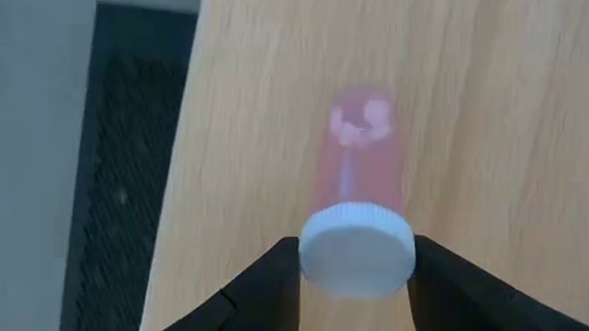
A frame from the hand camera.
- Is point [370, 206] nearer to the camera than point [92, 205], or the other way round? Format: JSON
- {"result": "point [370, 206]"}
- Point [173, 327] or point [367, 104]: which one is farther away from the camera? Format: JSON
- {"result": "point [367, 104]"}
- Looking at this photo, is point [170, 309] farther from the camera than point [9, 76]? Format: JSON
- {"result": false}
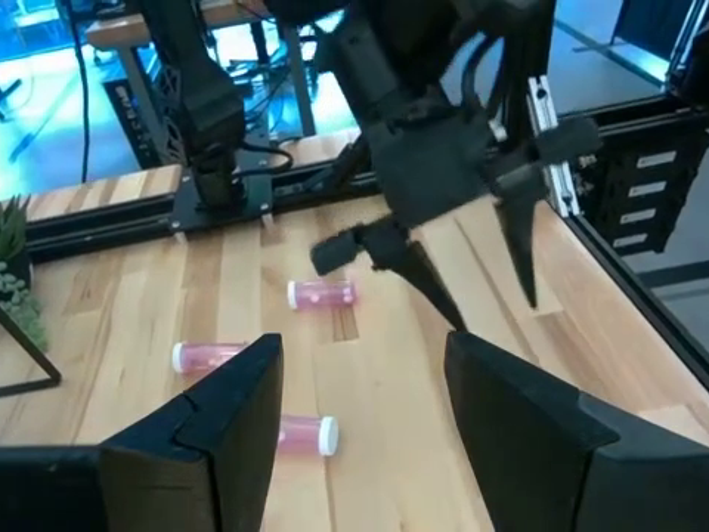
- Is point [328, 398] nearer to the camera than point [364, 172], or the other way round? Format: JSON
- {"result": "point [328, 398]"}
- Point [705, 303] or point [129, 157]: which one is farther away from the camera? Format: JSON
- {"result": "point [129, 157]"}
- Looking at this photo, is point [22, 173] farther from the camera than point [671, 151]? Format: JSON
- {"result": true}
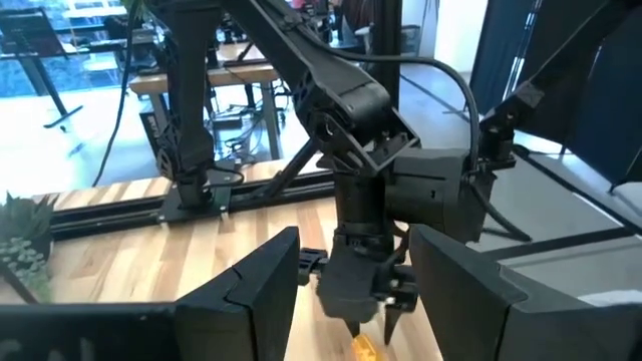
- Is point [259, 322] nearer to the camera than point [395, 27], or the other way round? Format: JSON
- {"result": "point [259, 322]"}
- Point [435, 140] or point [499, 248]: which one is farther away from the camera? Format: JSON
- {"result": "point [435, 140]"}
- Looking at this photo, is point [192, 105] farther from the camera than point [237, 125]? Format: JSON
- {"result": false}
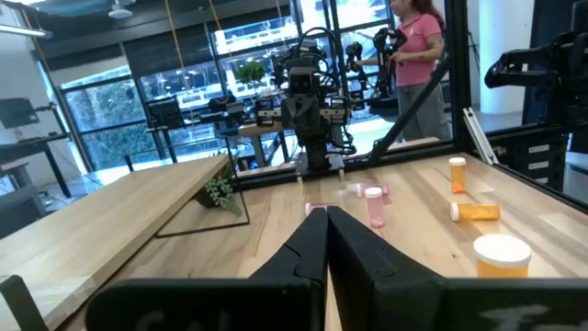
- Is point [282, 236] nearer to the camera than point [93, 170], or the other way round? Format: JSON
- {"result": "point [282, 236]"}
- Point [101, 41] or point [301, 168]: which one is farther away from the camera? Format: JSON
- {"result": "point [101, 41]"}
